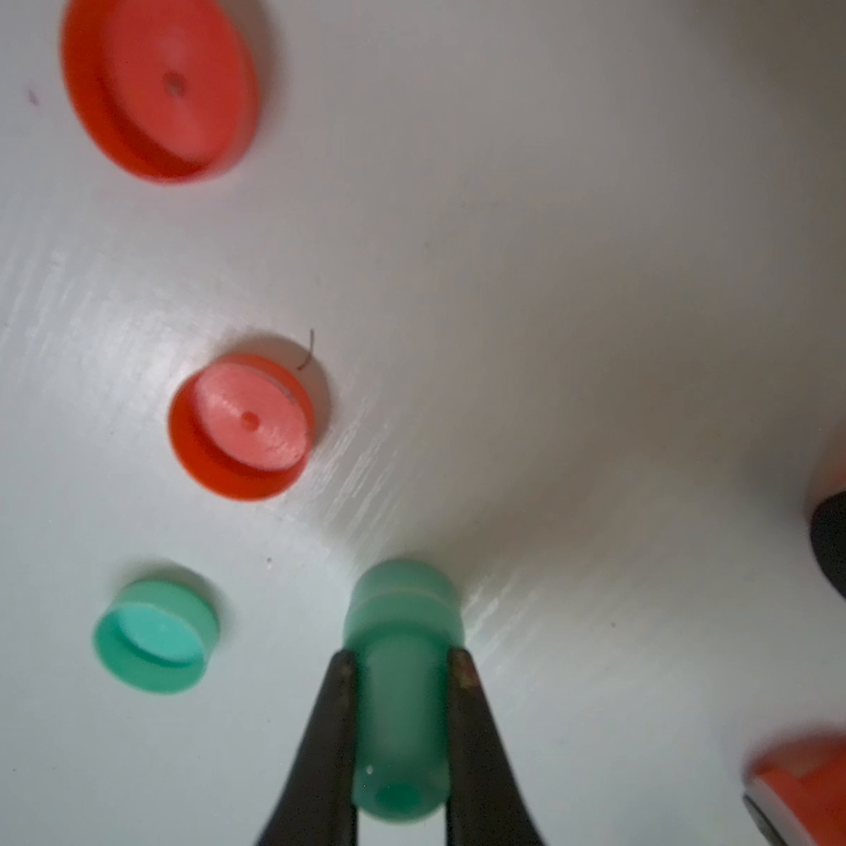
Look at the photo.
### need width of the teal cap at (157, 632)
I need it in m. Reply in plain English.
Around 0.025 m, I'd say.

